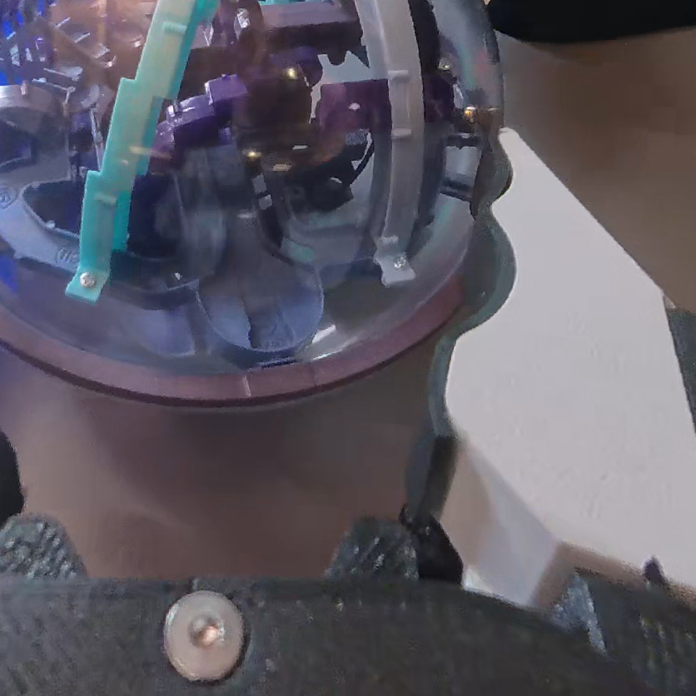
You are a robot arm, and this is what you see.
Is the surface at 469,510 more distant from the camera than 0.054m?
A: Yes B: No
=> A: Yes
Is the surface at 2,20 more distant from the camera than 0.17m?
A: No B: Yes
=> A: No
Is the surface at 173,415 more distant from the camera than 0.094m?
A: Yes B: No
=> A: Yes
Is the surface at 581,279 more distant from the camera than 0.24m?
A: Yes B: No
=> B: No
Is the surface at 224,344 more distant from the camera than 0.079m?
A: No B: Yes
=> B: Yes
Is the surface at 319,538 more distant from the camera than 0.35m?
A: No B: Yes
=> A: No
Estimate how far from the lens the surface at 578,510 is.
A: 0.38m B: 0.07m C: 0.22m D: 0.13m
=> B: 0.07m
